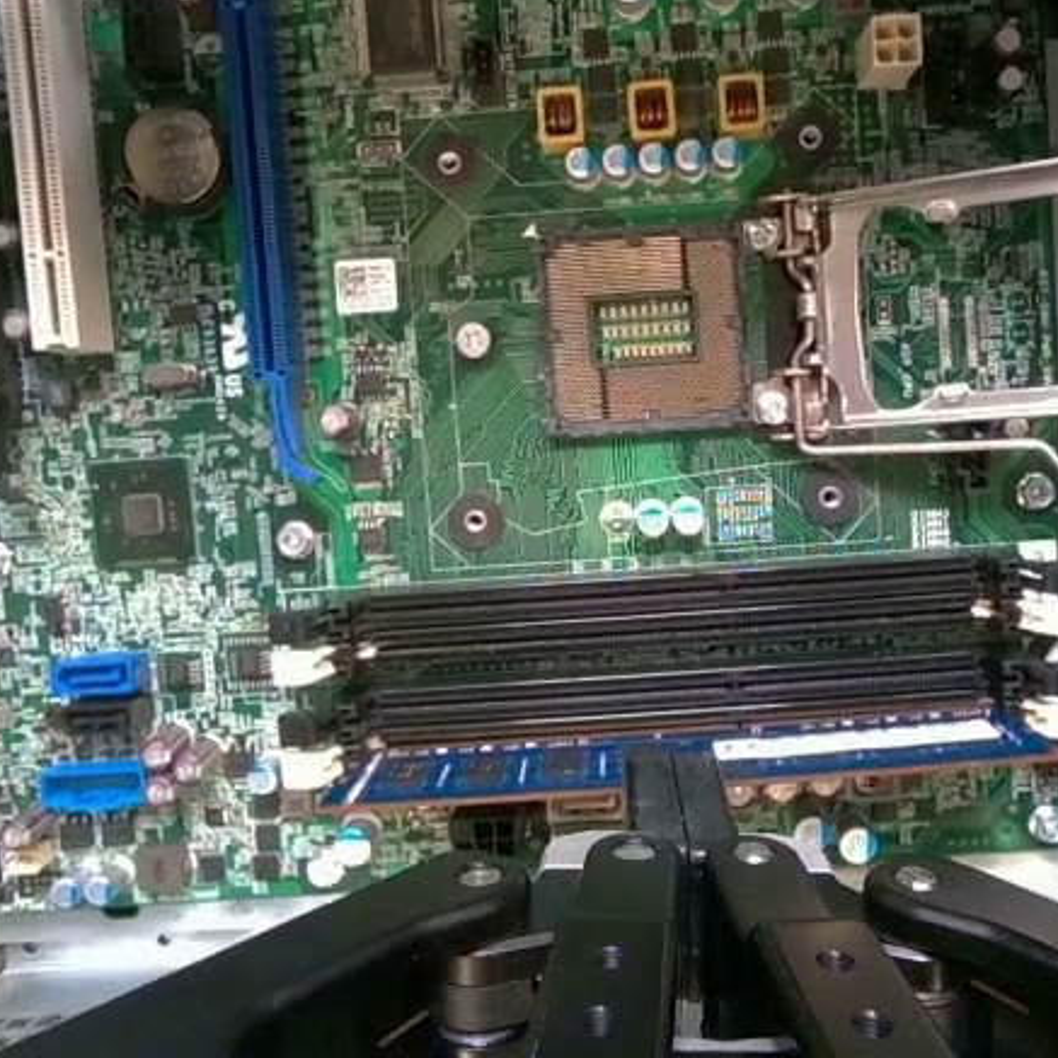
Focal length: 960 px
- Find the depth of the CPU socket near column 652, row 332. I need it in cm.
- 20.0 centimetres
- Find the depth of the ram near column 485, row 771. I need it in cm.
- 18.9 centimetres
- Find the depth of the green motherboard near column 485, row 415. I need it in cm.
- 20.3 centimetres
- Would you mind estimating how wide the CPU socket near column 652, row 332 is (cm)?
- 4.0 centimetres
